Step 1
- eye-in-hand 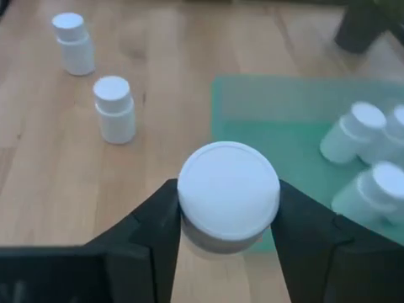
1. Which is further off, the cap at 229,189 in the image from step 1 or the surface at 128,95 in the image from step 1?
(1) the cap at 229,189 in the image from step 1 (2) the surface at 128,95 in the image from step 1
2
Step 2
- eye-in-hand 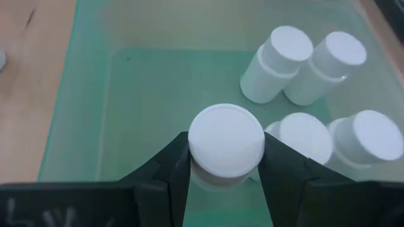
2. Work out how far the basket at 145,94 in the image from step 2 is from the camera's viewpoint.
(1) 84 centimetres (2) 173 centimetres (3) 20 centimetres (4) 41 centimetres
3
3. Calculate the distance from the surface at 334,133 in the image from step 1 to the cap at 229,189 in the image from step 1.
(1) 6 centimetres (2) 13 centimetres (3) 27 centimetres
3
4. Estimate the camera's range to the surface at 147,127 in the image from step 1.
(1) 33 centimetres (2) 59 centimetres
1
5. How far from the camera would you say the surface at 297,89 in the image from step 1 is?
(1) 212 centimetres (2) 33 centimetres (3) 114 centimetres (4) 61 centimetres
2
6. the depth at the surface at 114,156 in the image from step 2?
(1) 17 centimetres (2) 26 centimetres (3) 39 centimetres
1
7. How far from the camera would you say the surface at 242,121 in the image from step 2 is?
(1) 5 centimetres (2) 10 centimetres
2
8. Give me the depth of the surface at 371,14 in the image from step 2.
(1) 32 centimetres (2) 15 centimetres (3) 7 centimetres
1
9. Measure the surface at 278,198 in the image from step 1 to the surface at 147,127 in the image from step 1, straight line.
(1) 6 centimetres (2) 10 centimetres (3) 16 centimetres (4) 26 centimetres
4
